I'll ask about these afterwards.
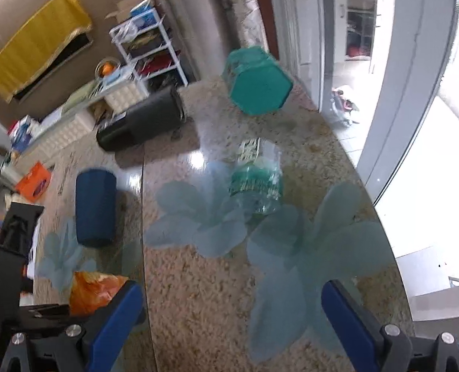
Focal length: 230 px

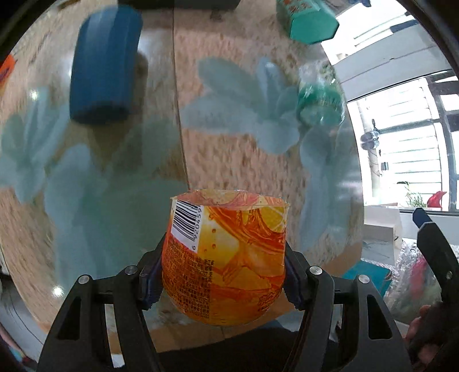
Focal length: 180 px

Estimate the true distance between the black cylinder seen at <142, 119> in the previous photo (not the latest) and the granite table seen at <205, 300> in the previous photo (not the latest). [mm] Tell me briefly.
312 mm

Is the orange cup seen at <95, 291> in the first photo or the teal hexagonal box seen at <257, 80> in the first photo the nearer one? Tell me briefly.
The orange cup is nearer.

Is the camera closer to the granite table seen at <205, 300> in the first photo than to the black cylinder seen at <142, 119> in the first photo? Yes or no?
yes

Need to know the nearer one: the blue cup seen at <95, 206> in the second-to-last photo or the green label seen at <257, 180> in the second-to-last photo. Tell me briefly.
That would be the green label.

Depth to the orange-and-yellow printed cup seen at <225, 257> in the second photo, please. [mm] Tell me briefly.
Maybe 58 mm.

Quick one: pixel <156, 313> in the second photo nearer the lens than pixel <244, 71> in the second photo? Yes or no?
yes

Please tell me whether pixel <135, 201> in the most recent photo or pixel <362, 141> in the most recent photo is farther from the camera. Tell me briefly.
That would be pixel <362, 141> in the most recent photo.

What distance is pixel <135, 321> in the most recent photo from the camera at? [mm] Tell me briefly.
About 42 mm.

